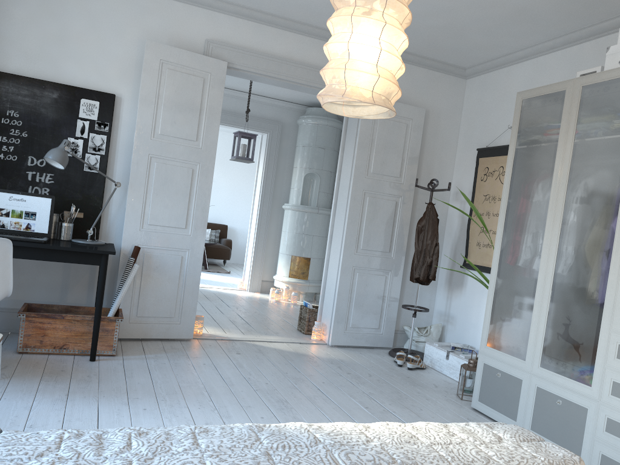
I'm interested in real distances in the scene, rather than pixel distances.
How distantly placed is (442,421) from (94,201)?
3002 mm

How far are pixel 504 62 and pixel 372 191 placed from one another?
5.33 ft

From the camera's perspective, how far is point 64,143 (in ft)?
12.1

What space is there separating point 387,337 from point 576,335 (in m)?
1.71

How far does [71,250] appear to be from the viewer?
348 cm

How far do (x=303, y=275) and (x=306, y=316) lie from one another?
2141mm

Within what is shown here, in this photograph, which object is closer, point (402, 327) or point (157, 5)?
point (157, 5)

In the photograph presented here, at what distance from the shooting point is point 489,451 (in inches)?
54.4

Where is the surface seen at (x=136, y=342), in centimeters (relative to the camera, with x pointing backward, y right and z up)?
(-426, -138, -79)

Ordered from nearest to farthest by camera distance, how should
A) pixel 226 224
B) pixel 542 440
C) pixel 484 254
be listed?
pixel 542 440 < pixel 484 254 < pixel 226 224

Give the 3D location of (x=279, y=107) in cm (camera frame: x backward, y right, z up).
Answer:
(-783, -45, 197)

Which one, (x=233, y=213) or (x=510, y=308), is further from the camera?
(x=233, y=213)

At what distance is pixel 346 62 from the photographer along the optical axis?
2.01 metres

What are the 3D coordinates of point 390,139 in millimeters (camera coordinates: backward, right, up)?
(-5030, 752, 963)

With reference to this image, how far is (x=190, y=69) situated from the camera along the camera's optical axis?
430 cm

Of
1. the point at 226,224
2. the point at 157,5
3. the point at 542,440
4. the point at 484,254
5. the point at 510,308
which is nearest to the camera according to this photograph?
the point at 542,440

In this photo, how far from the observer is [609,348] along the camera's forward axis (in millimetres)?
2777

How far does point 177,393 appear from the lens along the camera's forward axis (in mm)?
3225

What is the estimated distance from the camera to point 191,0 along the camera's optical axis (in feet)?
14.2

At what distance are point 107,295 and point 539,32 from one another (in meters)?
3.99

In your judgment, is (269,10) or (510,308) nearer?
(269,10)

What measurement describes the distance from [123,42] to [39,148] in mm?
1052

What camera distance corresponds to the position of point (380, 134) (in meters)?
4.99
